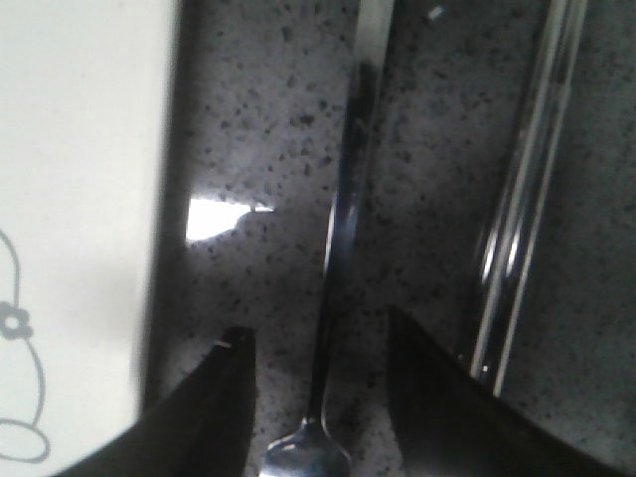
### Roughly how far is the surface at (x=430, y=82) from the surface at (x=476, y=257) in the actual scene? Answer in a sentence.
The surface at (x=430, y=82) and the surface at (x=476, y=257) are 48 mm apart.

### What depth would a depth sensor at the camera report for the surface at (x=430, y=82)? Answer in a sentence.
The surface at (x=430, y=82) has a depth from the camera of 124 mm.

### Could you estimate how far the surface at (x=15, y=254) is from the camera? Answer in a sentence.
The distance between the camera and the surface at (x=15, y=254) comes out to 132 mm.

### Camera-to-surface at (x=529, y=346) range? Answer in a sentence.
In this image, the depth of the surface at (x=529, y=346) is roughly 138 mm.

### the depth at the surface at (x=341, y=212)? Tell me briefly.
The surface at (x=341, y=212) sits 131 mm from the camera.

